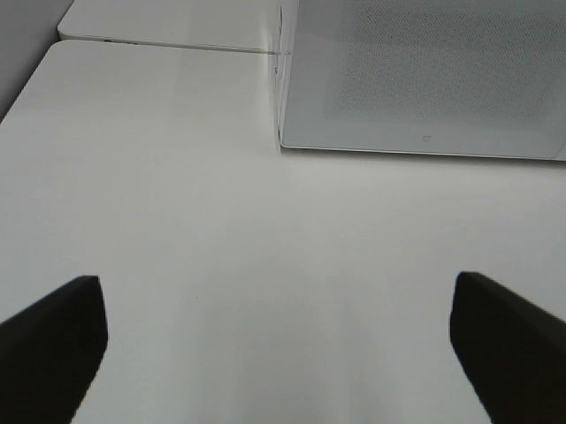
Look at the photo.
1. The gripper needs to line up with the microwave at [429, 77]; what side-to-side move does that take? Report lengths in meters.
Approximately 0.148 meters to the right.
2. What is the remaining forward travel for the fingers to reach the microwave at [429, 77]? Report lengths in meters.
Around 0.332 meters forward.
